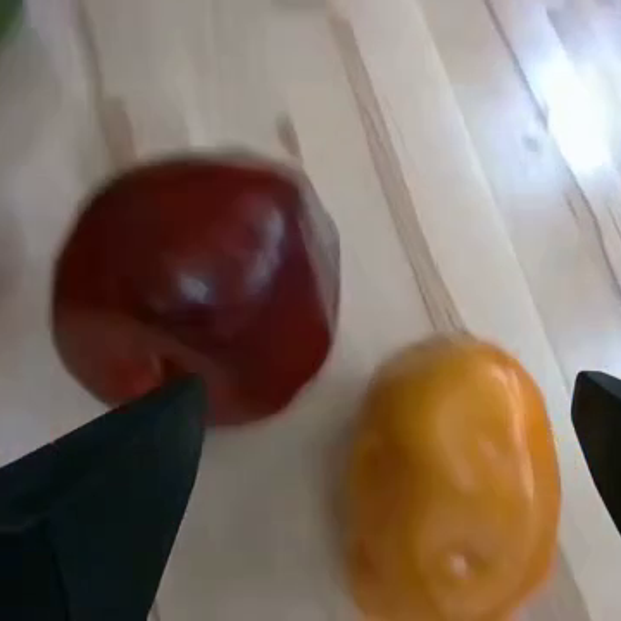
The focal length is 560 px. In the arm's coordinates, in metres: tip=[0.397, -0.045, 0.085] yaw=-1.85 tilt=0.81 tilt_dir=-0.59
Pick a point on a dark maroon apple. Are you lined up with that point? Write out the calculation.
Dark maroon apple: pixel (199, 268)
Where the gripper would land if it went straight down: (298, 462)
Gap right in the picture: about -0.041 m
Gap up in the picture: about 0.031 m
Picture right, in the arm's axes = (cos(yaw), sin(yaw)) = (cos(-1.85), sin(-1.85)) = (-0.276, -0.961)
Picture up, in the arm's axes = (-sin(yaw), cos(yaw)) = (0.961, -0.276)
Move = gap right * picture right + gap up * picture up = -0.041 * (-0.276, -0.961) + 0.031 * (0.961, -0.276) = (0.041, 0.031) m
Target = tip + move = (0.397, -0.045) + (0.041, 0.031) = (0.438, -0.014) m
Distance to move = sqrt(0.041^2 + 0.031^2) = 0.051 m
Lined up (within 0.02 m)? 0.051 >= 0.02, so no
